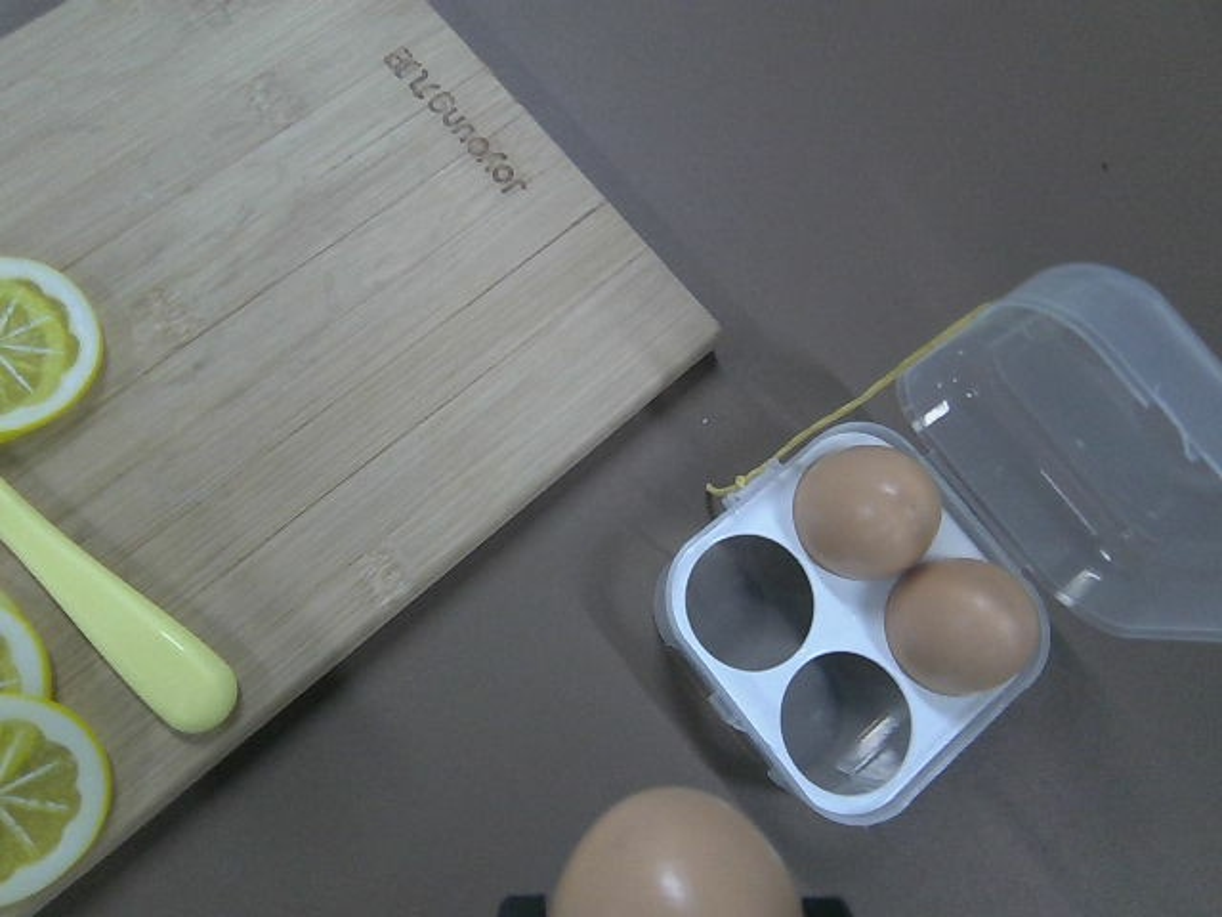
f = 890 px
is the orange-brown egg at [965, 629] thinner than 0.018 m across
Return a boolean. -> False
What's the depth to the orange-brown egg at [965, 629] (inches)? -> 10.3 in
